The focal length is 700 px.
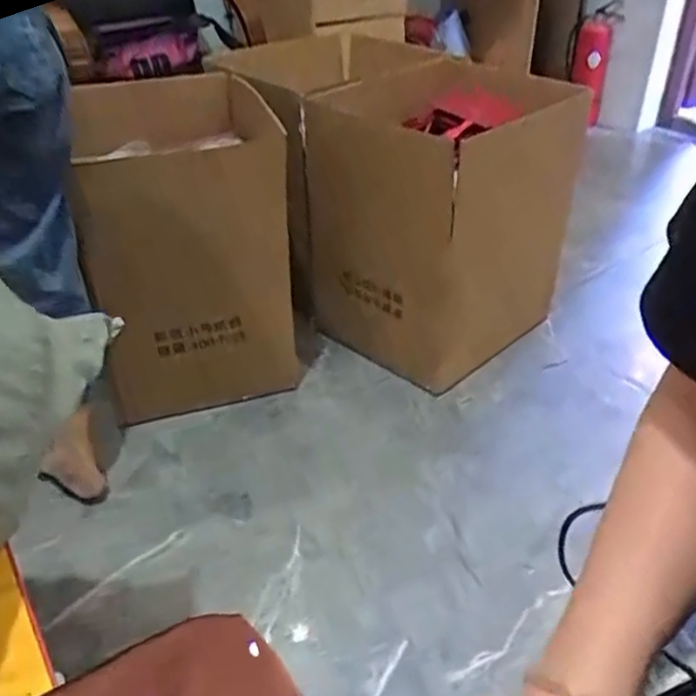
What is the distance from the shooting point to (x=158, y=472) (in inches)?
52.42

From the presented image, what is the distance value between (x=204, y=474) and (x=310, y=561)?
293 mm

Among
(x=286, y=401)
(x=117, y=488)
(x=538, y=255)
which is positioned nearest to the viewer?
(x=117, y=488)

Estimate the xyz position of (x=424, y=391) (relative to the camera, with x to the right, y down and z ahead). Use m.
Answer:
(0.166, 0.094, 1.520)

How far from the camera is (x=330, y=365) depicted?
1.58m

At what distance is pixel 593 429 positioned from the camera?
1.43 m

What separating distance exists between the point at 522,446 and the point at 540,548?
227 millimetres

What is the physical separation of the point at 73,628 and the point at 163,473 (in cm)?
32.5

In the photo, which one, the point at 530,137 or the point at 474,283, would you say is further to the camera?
the point at 474,283

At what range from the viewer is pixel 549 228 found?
1.64 meters

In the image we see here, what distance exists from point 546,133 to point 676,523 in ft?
3.98

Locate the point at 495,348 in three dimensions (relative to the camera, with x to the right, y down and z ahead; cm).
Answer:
(36.9, 0.1, 174.5)

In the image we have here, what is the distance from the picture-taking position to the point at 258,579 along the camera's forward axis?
1.24 meters

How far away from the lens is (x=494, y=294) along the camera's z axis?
5.319 ft

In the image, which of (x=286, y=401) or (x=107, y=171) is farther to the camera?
(x=286, y=401)

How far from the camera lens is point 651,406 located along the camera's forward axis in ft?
1.36

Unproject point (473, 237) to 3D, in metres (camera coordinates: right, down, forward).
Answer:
(0.256, -0.226, 1.431)

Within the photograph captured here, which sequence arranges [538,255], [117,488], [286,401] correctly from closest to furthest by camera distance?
[117,488]
[286,401]
[538,255]

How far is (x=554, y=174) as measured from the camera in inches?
60.23

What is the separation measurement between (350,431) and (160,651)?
0.97m

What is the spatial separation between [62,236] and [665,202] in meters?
2.33

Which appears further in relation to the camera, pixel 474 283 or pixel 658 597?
pixel 474 283

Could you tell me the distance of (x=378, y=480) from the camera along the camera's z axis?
1.34m
